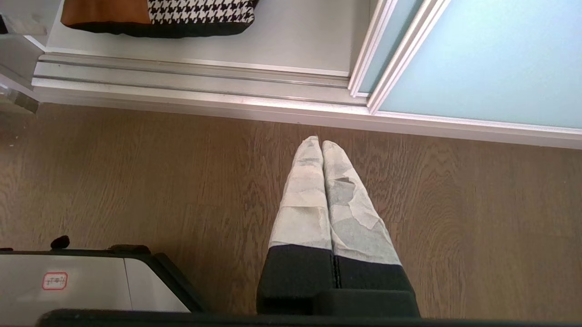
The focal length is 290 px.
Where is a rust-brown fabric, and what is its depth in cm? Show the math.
Position in the image: (75, 14)
Edge pixels: (62, 13), (148, 13)
Span in pixels = 148 - 62 = 86 px
True span ≈ 17.4 cm
Depth = focal length × true span / span in pixels = 290 × 17.4 / 86 = 58.7 cm
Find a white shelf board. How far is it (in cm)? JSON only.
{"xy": [302, 37], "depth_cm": 68.8}
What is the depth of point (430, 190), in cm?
68.8
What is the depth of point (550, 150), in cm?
71.9
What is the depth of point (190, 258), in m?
0.645
